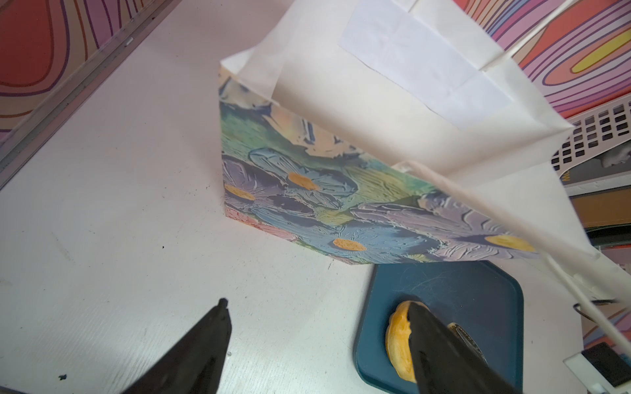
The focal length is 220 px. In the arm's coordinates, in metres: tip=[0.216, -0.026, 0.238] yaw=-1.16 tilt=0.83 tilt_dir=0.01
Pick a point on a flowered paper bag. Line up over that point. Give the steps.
Flowered paper bag: at (307, 191)
Spot straight below the gripper: (250, 281)
Error right in the picture: about 0.003 m
Error up in the picture: about 0.060 m
Picture right, in the arm's axes = (cos(yaw), sin(yaw)) = (cos(-1.16), sin(-1.16)) = (0.399, -0.917)
Picture up, in the arm's axes = (-sin(yaw), cos(yaw)) = (0.917, 0.399)
Move = error right * picture right + error up * picture up = 0.003 * (0.399, -0.917) + 0.060 * (0.917, 0.399) = (0.056, 0.021) m
Goal = tip + move = (0.216, -0.026) + (0.056, 0.021) = (0.272, -0.005) m
Distance to move = sqrt(0.056^2 + 0.021^2) = 0.060 m
Already lined up (within 0.02 m)? 0.060 >= 0.02, so no
